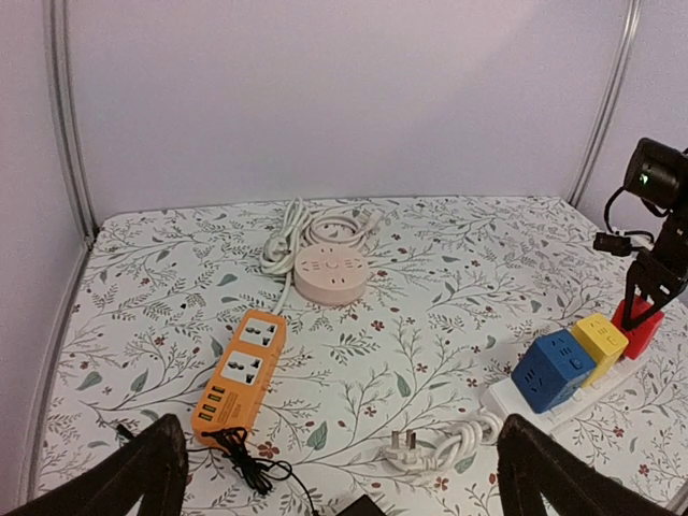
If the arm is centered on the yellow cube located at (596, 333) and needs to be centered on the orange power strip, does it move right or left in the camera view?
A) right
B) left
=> B
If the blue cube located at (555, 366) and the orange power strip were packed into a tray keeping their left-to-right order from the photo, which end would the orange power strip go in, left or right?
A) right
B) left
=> B
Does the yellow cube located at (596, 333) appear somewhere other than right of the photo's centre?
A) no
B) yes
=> A
